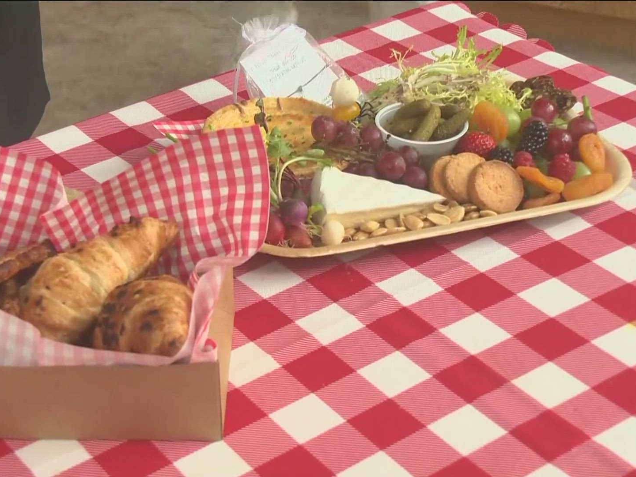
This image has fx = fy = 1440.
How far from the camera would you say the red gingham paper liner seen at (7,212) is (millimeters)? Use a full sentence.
From the viewpoint of this photo, the red gingham paper liner seen at (7,212) is 1051 millimetres away.
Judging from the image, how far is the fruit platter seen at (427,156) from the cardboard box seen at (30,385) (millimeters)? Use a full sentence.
The distance separating the fruit platter seen at (427,156) and the cardboard box seen at (30,385) is roughly 429 millimetres.
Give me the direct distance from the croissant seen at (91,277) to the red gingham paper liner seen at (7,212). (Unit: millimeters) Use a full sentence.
The vector from the croissant seen at (91,277) to the red gingham paper liner seen at (7,212) has a length of 116 millimetres.
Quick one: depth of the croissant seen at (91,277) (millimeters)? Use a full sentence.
The distance from the camera to the croissant seen at (91,277) comes out to 970 millimetres.
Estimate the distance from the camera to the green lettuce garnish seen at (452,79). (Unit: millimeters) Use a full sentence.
Looking through the camera, the green lettuce garnish seen at (452,79) is about 1288 millimetres away.
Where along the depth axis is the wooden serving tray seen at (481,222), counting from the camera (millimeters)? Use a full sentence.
From the viewpoint of this photo, the wooden serving tray seen at (481,222) is 1118 millimetres away.
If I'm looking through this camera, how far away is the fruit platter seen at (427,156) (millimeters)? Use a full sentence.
From where the picture was taken, the fruit platter seen at (427,156) is about 1198 millimetres away.
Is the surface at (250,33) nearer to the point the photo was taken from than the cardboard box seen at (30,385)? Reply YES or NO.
NO.
